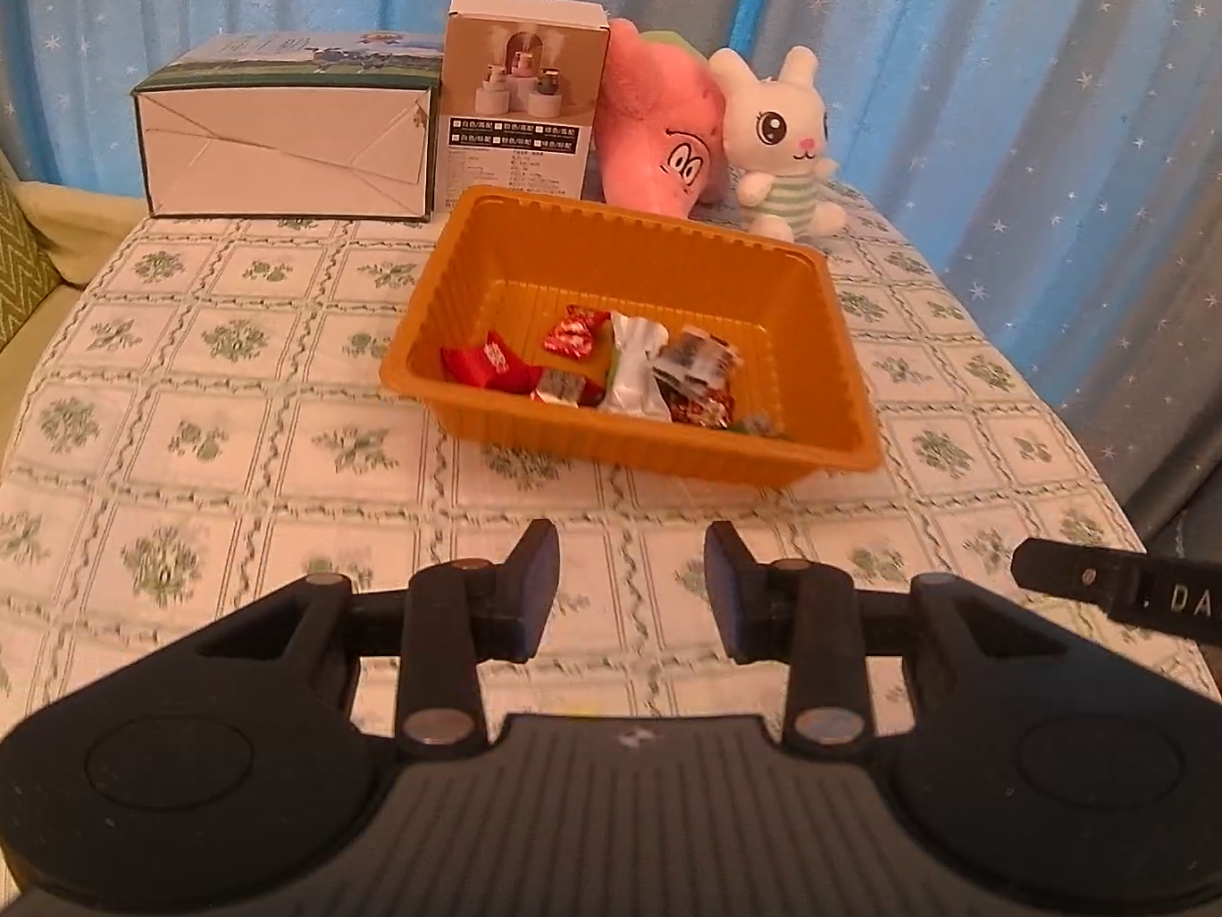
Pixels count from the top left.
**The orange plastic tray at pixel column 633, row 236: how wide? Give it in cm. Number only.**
27.6

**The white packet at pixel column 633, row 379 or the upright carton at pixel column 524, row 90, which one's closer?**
white packet

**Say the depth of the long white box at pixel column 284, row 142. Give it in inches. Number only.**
18.7

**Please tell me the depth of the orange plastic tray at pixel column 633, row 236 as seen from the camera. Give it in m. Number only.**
0.483

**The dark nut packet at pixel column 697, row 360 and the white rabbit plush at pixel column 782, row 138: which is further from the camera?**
white rabbit plush

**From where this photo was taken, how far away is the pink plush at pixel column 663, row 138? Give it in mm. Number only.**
574

